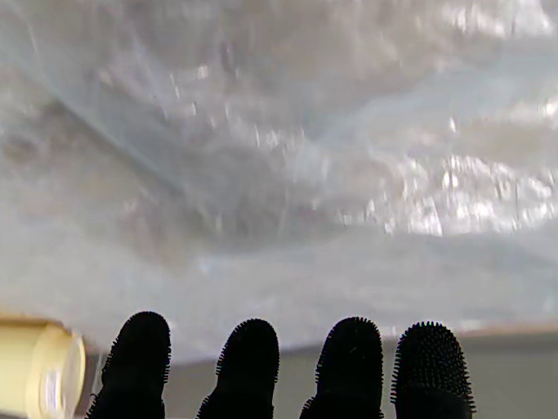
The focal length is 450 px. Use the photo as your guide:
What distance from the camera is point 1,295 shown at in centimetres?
31.5

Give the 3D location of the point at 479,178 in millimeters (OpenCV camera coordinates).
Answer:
(78, -11, 196)

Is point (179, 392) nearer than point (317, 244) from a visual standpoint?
No

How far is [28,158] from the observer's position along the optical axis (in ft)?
0.540

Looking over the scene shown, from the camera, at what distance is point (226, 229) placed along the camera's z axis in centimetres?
22.7

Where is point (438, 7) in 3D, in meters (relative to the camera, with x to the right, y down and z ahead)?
(0.038, -0.049, 0.123)

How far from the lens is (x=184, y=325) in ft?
1.298

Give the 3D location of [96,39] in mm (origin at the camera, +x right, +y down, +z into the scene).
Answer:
(-50, -47, 121)

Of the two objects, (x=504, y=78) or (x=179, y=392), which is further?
(x=179, y=392)

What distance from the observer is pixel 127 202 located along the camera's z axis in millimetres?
199

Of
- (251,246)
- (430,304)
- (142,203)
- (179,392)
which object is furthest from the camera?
(179,392)

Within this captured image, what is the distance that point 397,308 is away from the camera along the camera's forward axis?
355mm

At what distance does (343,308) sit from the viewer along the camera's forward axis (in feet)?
1.161

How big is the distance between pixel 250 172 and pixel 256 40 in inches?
2.52

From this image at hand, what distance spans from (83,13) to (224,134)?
0.061m

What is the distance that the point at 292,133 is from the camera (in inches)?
6.41

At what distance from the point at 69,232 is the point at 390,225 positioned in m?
0.165

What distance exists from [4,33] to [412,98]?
0.121 meters

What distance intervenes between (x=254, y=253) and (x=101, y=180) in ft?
0.332

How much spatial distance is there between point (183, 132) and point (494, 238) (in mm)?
172

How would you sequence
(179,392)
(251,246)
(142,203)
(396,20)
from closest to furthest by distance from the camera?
1. (396,20)
2. (142,203)
3. (251,246)
4. (179,392)

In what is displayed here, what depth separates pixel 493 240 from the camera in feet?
0.814

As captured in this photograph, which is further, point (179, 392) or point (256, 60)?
point (179, 392)
